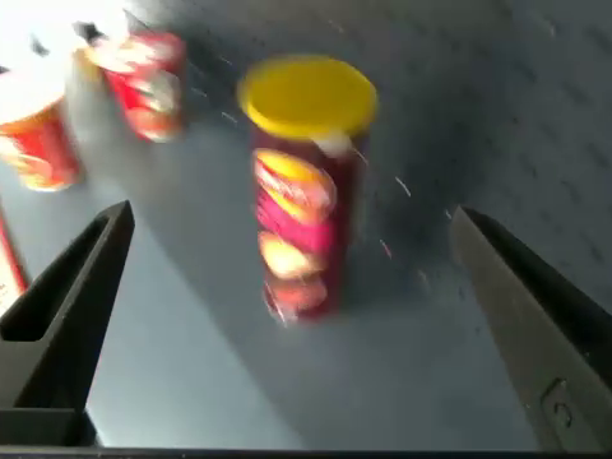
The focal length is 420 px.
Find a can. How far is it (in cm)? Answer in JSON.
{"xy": [142, 61], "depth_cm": 47.4}
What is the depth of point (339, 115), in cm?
22.7
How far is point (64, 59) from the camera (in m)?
0.689
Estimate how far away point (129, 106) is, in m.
0.502
